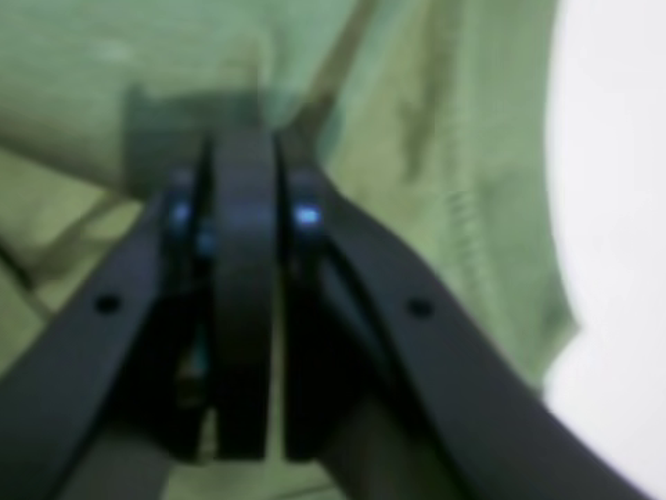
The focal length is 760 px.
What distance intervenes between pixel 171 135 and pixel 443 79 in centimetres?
7.4

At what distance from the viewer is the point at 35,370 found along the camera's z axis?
7.1 cm

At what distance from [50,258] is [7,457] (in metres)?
0.150

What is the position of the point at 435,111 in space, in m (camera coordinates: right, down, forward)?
(0.027, -0.037, 0.207)

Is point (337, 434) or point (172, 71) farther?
point (172, 71)

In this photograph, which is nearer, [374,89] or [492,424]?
[492,424]

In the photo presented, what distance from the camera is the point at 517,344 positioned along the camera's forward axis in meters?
0.229

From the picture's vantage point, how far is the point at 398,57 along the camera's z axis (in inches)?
7.90

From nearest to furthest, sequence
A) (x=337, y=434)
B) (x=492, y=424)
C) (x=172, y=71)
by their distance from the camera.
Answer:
(x=492, y=424) → (x=337, y=434) → (x=172, y=71)

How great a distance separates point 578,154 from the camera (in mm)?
221

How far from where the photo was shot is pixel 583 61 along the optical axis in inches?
8.32

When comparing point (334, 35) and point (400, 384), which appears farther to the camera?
point (334, 35)

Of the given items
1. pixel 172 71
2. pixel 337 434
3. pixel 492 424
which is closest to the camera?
pixel 492 424

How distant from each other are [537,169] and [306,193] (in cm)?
13.3

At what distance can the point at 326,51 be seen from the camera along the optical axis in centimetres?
19.6

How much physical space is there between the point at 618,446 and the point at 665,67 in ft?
0.401

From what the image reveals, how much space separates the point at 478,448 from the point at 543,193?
16.3 centimetres

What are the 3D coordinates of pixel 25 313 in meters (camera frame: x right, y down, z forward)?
(-0.086, 0.018, 0.205)

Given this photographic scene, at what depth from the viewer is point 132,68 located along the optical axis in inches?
7.42

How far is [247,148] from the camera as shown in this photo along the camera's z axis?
102mm

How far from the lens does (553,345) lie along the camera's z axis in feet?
0.759

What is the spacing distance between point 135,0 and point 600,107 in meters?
0.128

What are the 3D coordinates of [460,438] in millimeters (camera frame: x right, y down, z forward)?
(11, 16, 66)
